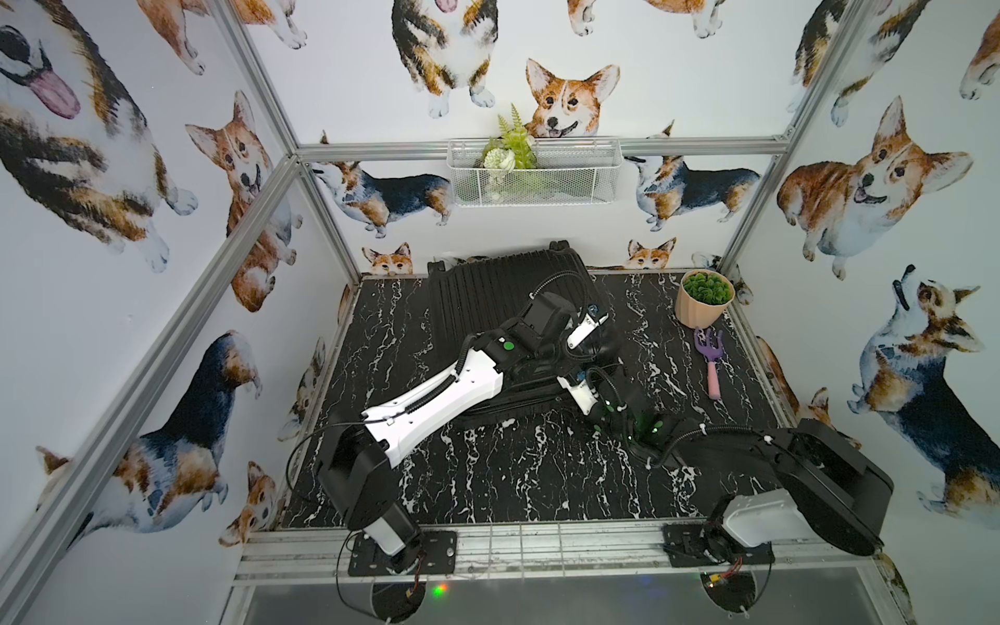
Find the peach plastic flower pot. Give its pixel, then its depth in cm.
(703, 294), 103.7 cm
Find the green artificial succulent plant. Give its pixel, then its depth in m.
(704, 286), 1.049 m
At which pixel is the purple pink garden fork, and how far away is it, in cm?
(710, 349), 106.6 cm
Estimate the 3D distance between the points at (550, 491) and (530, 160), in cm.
72.7
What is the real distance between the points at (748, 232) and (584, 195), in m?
0.561
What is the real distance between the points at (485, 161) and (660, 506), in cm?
83.2
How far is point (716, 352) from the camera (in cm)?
105.6
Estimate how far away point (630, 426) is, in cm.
66.3
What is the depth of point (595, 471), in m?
0.855
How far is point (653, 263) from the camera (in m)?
1.273
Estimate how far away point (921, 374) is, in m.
0.671
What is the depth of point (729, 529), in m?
0.634
